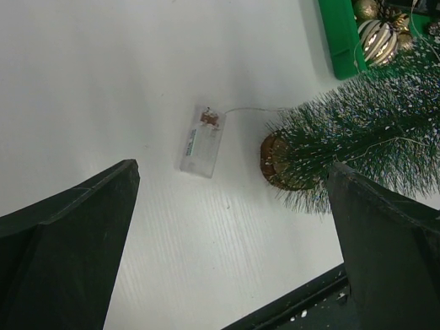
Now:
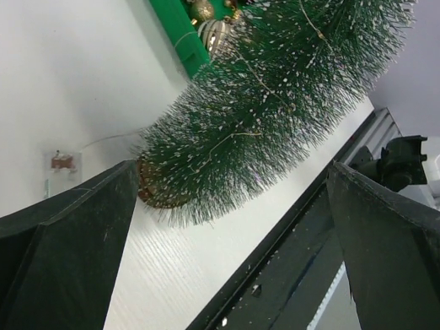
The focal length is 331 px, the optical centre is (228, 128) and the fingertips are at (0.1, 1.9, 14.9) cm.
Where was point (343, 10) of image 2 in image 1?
out of view
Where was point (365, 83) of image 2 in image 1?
out of view
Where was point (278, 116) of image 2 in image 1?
out of view
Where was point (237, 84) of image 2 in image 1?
[423, 90]
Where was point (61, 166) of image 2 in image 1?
[208, 122]
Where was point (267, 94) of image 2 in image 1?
out of view
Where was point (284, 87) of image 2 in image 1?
out of view
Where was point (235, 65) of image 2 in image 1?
[428, 70]
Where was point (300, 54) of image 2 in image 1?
out of view
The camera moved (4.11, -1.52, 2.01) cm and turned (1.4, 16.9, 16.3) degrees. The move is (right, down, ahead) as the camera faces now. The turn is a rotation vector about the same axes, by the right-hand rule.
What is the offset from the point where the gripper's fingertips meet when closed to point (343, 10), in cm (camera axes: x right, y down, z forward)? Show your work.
Same point in image 1: out of view, so can't triangulate
Depth by eye: about 16.3 cm
Right of the camera = (x - centre x) * depth / focal length = (343 - 228) * 16.3 / 331 = 5.7 cm
Down from the camera = (y - centre y) * depth / focal length = (10 - 128) * 16.3 / 331 = -5.8 cm
From the fingertips = (right, down, depth) - fingertips = (5.7, -5.8, 16.3) - (0.1, 1.9, 14.9) = (5.6, -7.7, 1.4) cm
Between the fingers? no
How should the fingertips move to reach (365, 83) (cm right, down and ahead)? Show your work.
Same point in image 1: out of view, so can't triangulate
Depth by eye: about 19.9 cm
Right of the camera = (x - centre x) * depth / focal length = (365 - 228) * 19.9 / 331 = 8.2 cm
Down from the camera = (y - centre y) * depth / focal length = (83 - 128) * 19.9 / 331 = -2.7 cm
From the fingertips = (right, down, depth) - fingertips = (8.2, -2.7, 19.9) - (0.1, 1.9, 14.9) = (8.1, -4.6, 5.0) cm
Between the fingers? no
